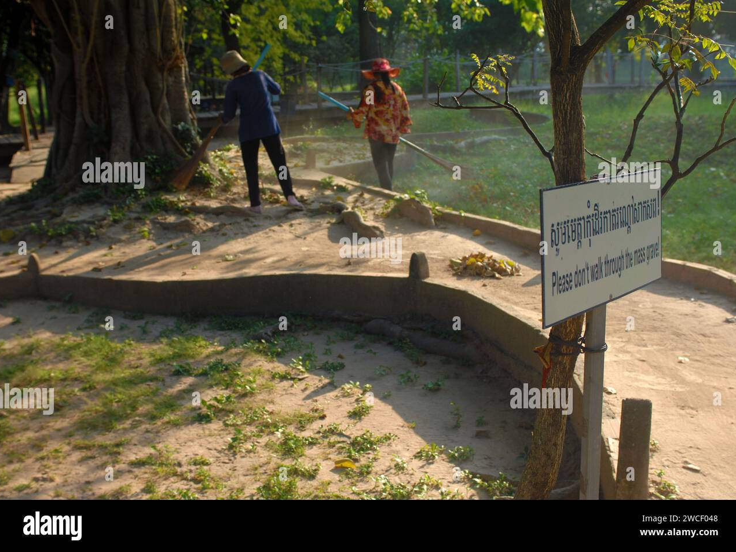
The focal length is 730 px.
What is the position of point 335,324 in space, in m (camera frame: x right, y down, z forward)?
(-0.33, 0.49, 7.43)

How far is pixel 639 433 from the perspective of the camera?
11.6ft

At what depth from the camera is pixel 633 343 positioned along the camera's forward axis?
19.8 feet

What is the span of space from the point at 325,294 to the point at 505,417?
261 centimetres

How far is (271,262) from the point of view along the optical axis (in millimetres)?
8129

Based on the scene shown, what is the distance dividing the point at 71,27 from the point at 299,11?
11.6 m

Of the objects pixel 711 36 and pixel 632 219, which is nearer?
pixel 632 219

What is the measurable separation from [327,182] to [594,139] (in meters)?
8.76

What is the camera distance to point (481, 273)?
752 centimetres

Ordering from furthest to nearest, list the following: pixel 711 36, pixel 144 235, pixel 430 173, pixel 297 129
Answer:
1. pixel 711 36
2. pixel 297 129
3. pixel 430 173
4. pixel 144 235

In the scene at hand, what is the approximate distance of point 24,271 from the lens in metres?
7.86

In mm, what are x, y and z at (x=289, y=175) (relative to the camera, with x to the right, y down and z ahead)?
(-1095, -1401, 10152)

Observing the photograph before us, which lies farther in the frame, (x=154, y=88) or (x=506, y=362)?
(x=154, y=88)

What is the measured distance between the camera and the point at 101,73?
10.4m

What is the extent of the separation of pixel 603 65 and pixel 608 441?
34.5m

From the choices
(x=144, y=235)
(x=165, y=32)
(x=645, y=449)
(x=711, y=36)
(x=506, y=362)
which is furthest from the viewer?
(x=711, y=36)

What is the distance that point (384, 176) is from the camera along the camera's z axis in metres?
11.8

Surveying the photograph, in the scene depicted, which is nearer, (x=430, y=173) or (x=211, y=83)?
(x=430, y=173)

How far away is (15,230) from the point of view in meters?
9.38

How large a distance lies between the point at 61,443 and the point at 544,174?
466 inches

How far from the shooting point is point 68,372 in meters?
6.02

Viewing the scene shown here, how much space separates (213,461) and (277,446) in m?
0.44

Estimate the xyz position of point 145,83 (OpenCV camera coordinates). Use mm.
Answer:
(-3233, -2788, 10598)
